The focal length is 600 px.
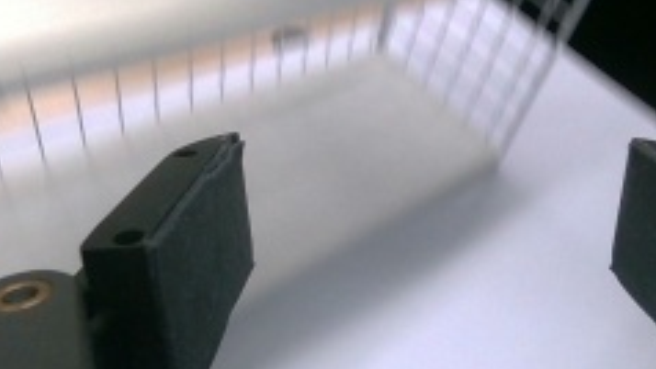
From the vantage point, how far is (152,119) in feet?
1.384

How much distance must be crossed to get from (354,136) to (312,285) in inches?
5.07

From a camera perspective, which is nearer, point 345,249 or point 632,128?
point 345,249

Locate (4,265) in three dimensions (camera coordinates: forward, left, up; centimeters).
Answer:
(33.1, 16.9, -4.3)

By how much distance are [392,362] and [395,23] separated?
351mm

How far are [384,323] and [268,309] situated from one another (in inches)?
2.75

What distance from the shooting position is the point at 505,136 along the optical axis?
1.630ft

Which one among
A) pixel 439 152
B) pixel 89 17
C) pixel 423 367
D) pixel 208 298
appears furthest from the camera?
pixel 439 152

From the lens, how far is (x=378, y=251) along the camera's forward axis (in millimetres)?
397

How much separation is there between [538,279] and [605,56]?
0.445 m

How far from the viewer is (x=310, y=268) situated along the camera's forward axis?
37.9cm

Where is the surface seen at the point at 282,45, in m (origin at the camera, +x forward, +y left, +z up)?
(0.510, 0.037, 0.117)

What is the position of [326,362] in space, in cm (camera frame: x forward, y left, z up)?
(33.7, 0.0, -10.0)

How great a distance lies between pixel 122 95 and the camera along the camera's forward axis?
17.07 inches

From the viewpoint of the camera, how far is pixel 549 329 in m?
0.376

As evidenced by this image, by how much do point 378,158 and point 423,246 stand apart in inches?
2.94

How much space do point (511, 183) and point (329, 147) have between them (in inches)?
5.92

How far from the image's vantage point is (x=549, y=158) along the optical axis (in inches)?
19.56

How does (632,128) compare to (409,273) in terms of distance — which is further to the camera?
(632,128)

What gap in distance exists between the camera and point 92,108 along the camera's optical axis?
41.9cm

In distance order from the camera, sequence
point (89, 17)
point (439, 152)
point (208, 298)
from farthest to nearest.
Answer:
1. point (439, 152)
2. point (89, 17)
3. point (208, 298)

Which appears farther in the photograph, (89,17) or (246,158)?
(246,158)

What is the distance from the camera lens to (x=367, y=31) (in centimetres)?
55.2
